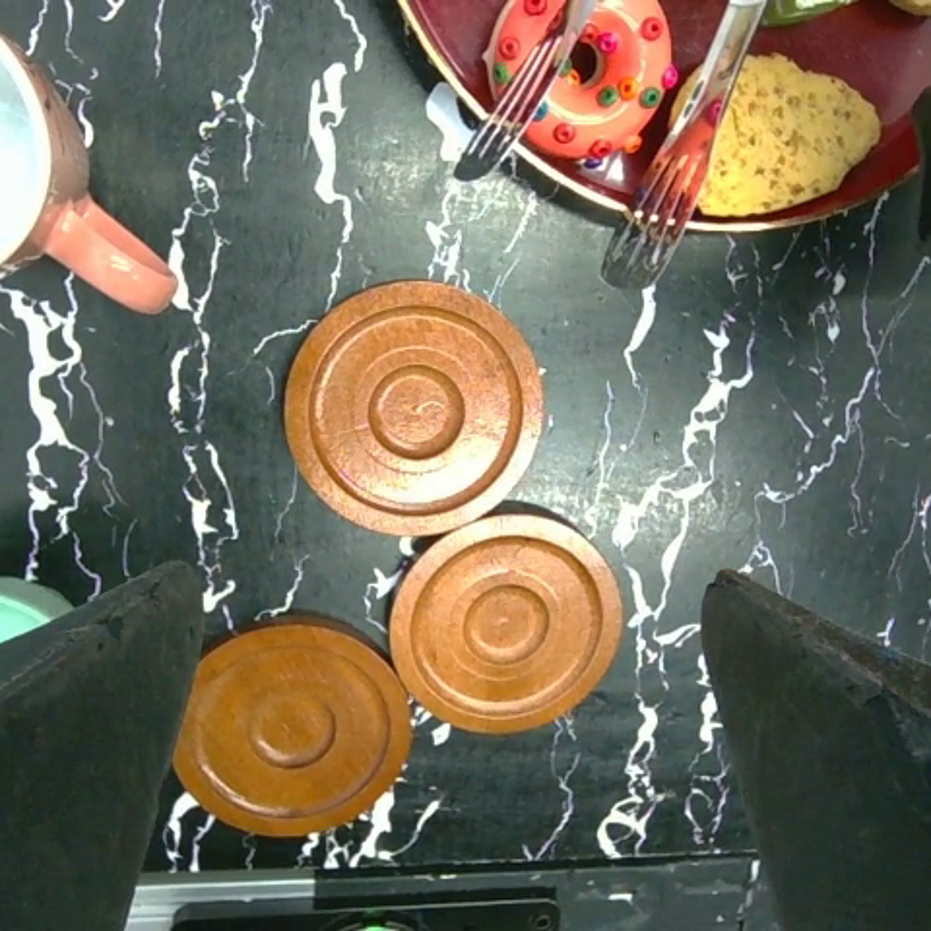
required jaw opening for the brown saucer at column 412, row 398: 108 mm
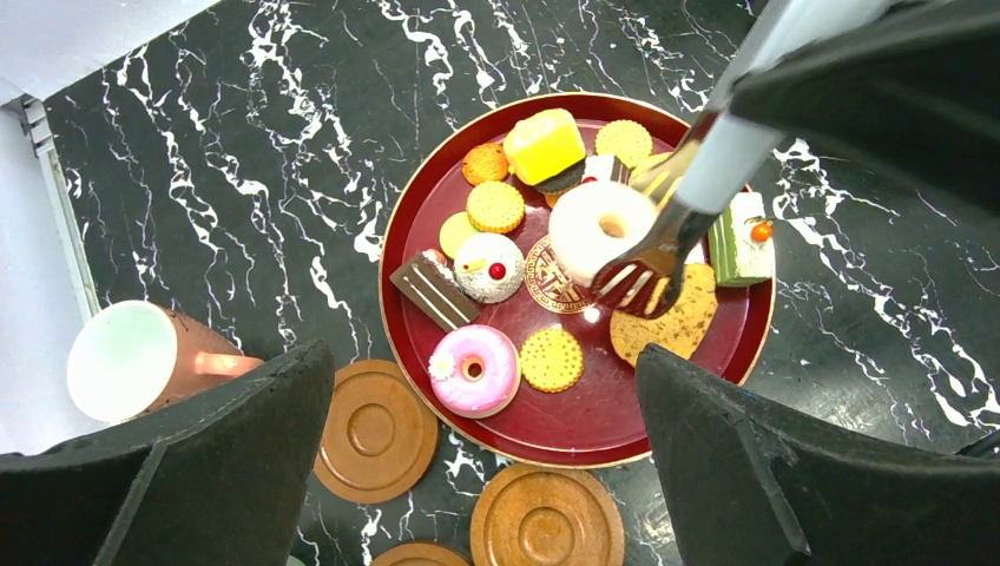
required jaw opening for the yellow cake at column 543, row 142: 58 mm
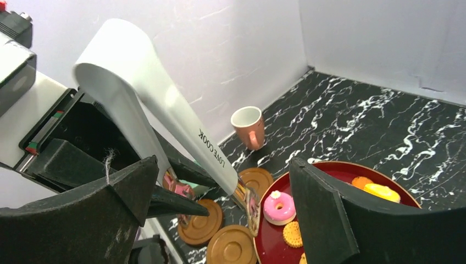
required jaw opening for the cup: 72 mm
